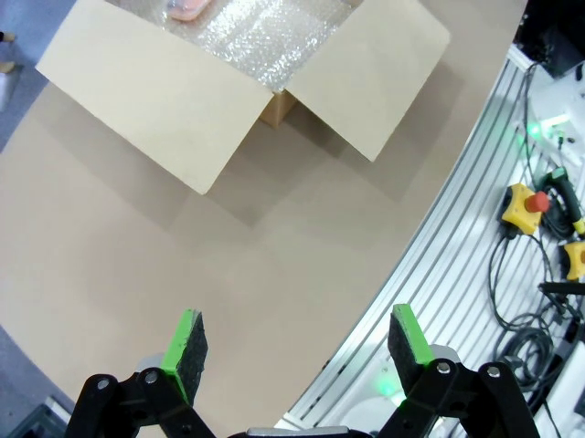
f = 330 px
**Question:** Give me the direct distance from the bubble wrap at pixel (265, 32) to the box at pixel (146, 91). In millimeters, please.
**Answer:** roughly 196mm

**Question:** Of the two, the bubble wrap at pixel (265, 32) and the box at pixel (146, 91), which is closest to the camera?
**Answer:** the box

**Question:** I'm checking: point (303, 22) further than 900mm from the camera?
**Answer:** no

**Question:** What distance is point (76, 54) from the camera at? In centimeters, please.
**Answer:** roughly 31.7cm

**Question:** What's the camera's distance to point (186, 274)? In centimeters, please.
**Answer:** roughly 38.7cm

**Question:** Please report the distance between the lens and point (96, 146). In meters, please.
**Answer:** roughly 0.391m

